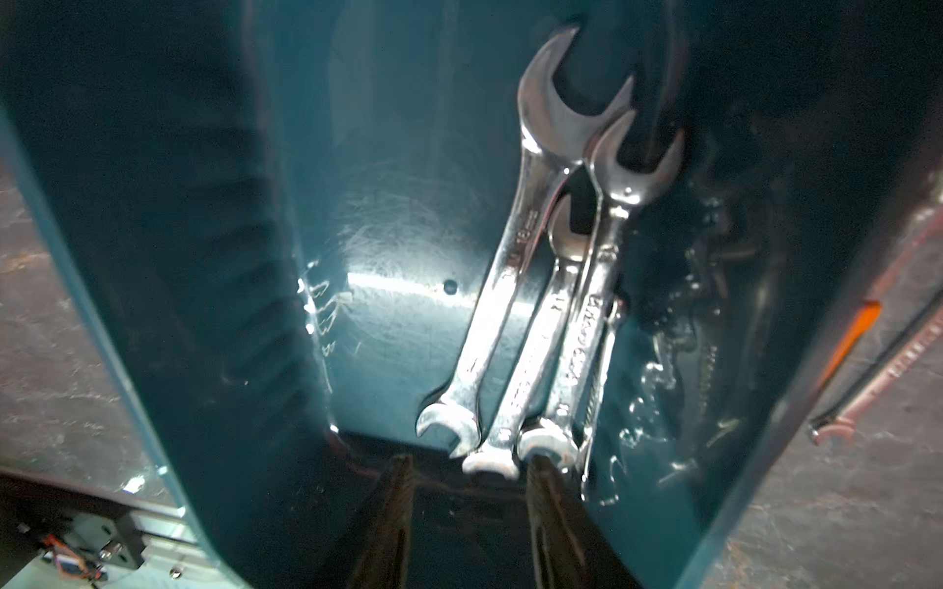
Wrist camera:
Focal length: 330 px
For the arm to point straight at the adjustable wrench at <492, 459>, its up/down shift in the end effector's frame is 6.0 cm down.
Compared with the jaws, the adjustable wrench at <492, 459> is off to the right.
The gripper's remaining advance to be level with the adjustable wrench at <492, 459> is 5.3 cm.
